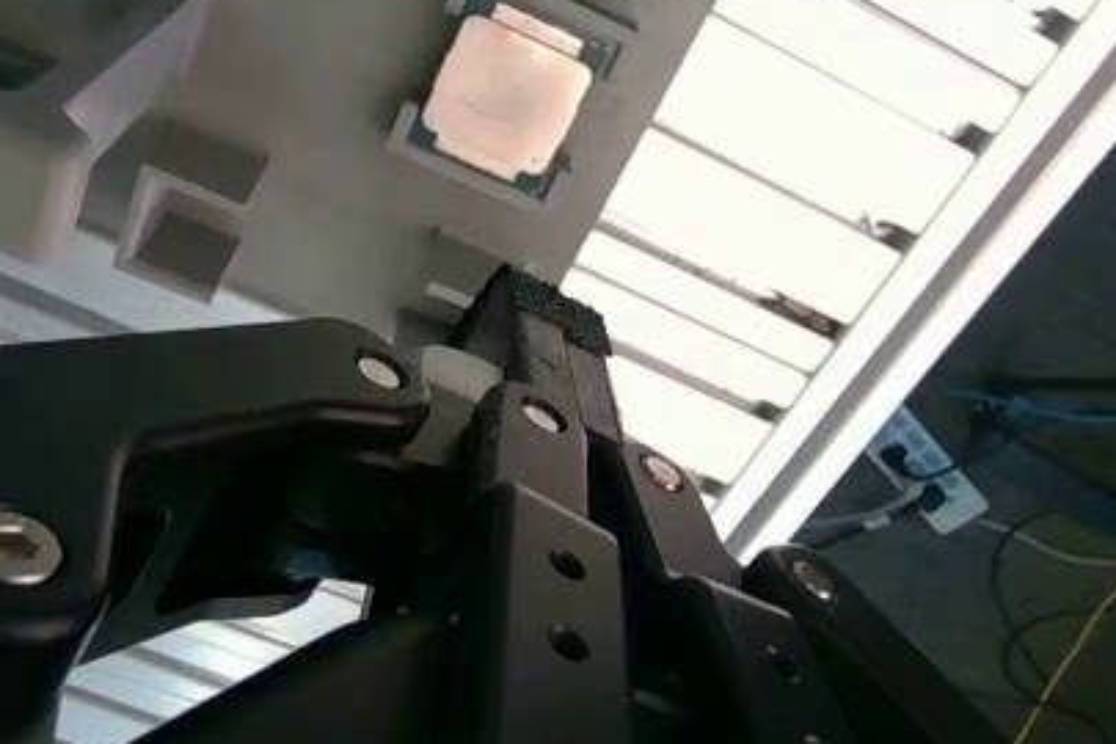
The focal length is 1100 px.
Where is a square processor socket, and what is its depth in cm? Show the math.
Location: (513, 81)
Endpoints: (475, 166), (540, 23)
Size in pixels = √((540 − 475)² + (166 − 23)²) = 157 px
True size ≈ 4.7 cm
Distance = focal length × true size ÷ size in pixels = 1100 × 4.7 ÷ 157 = 32.9 cm
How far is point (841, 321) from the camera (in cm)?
38.9
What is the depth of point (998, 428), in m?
1.312
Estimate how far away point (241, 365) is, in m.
0.105
